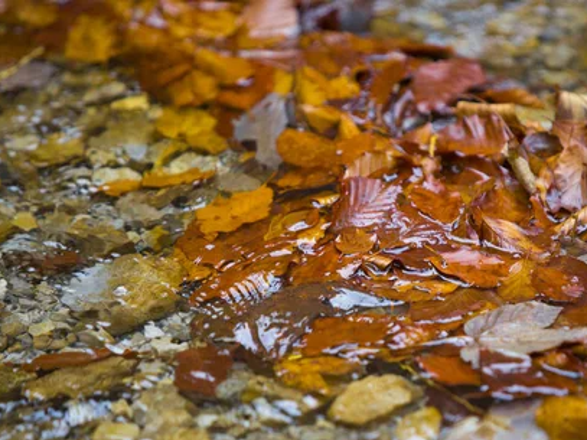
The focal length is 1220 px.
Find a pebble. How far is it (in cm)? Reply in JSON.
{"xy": [81, 380], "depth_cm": 72.8}
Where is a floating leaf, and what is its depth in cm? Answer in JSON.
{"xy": [234, 211], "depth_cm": 83.6}
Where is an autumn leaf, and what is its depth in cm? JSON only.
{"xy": [519, 331], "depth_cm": 72.9}
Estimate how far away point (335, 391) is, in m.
0.72
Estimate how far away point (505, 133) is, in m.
0.88
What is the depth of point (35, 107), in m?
0.98
